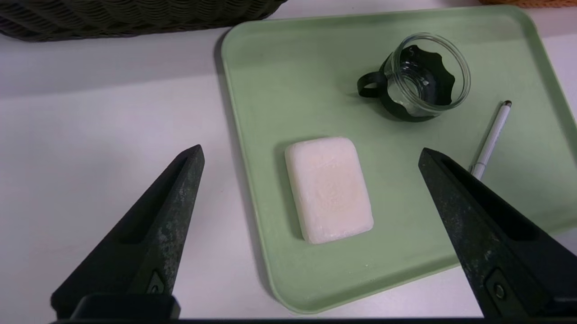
| depth of the soap bar at [329, 189] | 9.4 inches. |
| 3D dist the soap bar at [329, 189] to the spot at pixel [528, 77] | 12.1 inches. |
| farther from camera (the spot at pixel [273, 186] vs the spot at pixel [439, 161]) | The spot at pixel [273, 186]. |
| more distant of the spot at pixel [118, 166] / the spot at pixel [482, 225] | The spot at pixel [118, 166]. |
| distance camera to the spot at pixel [222, 155] | 10.2 inches. |
| the spot at pixel [528, 77] vs the spot at pixel [74, 275] nearer | The spot at pixel [74, 275]. |
